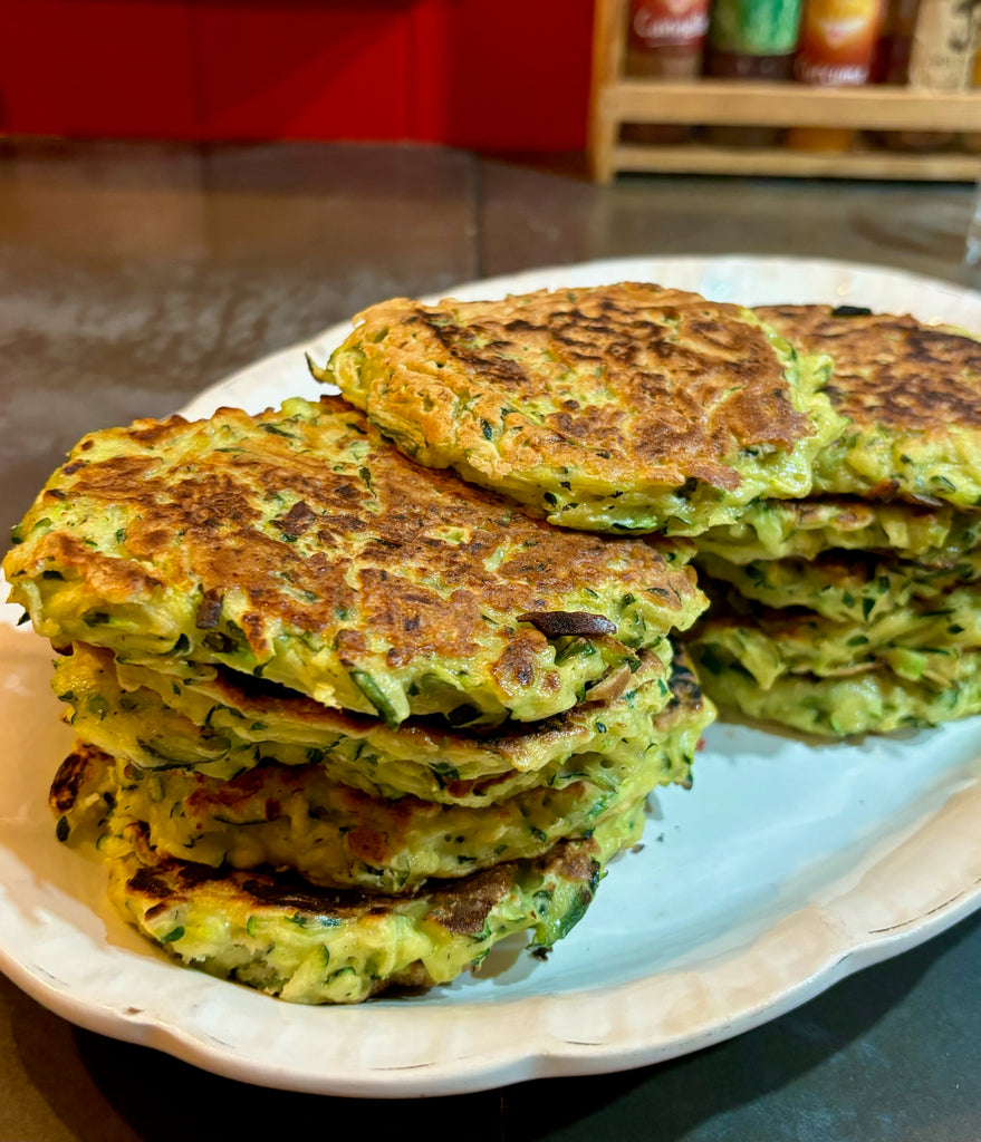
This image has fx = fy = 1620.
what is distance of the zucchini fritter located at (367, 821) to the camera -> About 25.4 centimeters.
